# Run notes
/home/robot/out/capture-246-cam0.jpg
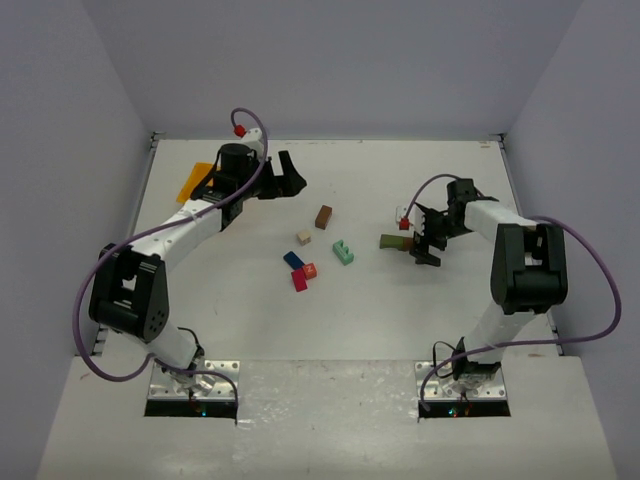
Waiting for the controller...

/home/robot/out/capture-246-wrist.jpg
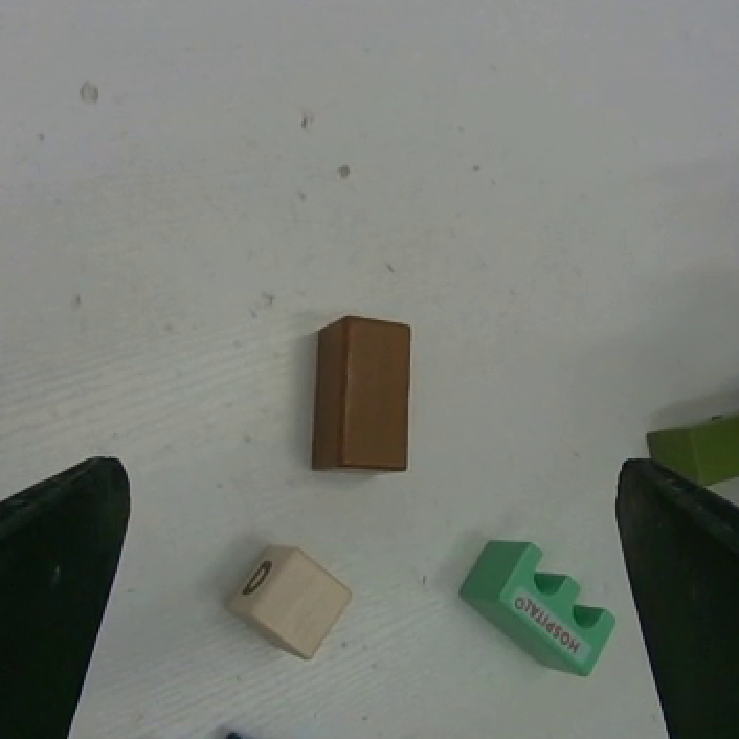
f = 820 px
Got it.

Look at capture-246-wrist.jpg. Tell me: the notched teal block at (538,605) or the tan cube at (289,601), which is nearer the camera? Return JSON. {"result": "tan cube"}
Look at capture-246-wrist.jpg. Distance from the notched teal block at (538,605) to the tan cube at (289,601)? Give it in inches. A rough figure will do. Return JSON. {"result_in": 4}
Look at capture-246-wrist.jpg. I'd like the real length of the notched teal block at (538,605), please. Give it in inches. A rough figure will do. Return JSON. {"result_in": 3}
